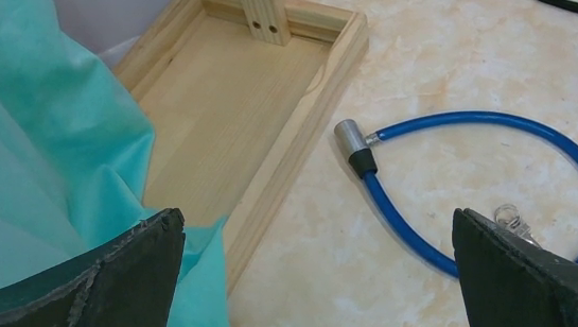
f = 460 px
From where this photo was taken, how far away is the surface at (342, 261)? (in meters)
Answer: Around 0.405 m.
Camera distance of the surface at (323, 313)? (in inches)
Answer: It's roughly 15.1 in from the lens.
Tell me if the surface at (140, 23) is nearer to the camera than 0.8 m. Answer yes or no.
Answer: yes
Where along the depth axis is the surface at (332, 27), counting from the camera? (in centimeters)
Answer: Maybe 50.8 cm.
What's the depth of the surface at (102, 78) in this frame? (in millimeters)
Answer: 436 mm.
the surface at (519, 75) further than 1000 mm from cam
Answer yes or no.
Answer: no
